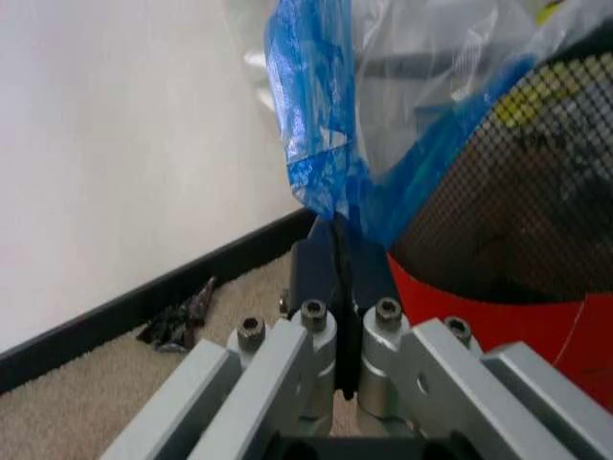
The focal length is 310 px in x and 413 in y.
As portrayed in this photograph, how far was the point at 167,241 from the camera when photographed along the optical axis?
0.471m

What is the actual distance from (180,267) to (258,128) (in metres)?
0.206

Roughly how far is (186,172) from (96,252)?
15.6 cm

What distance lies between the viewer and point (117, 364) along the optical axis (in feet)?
1.478

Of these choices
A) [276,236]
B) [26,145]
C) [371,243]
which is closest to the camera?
[371,243]

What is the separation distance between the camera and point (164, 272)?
1.597ft

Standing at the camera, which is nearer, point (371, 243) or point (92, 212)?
point (371, 243)

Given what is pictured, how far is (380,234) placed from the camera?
11.6cm

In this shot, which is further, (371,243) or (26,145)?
(26,145)

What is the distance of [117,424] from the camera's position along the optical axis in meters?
0.380

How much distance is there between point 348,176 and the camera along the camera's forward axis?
0.397ft

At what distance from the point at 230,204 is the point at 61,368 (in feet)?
1.048

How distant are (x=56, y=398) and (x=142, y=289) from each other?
0.153 m

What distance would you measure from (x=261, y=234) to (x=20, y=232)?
32.1 cm

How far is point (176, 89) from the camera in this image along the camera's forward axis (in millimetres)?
406

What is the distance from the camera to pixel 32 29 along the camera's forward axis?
341 millimetres

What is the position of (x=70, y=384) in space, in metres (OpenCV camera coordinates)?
(-0.338, 0.168, 0.444)

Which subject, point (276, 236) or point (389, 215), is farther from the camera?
point (276, 236)

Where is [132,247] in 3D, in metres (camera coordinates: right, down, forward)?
(-0.254, 0.019, 0.457)

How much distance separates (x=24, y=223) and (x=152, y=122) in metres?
0.193

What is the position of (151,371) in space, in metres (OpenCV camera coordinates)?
(-0.211, 0.146, 0.426)

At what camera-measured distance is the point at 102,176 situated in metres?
0.412

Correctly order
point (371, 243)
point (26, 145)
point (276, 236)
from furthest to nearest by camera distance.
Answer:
point (276, 236), point (26, 145), point (371, 243)
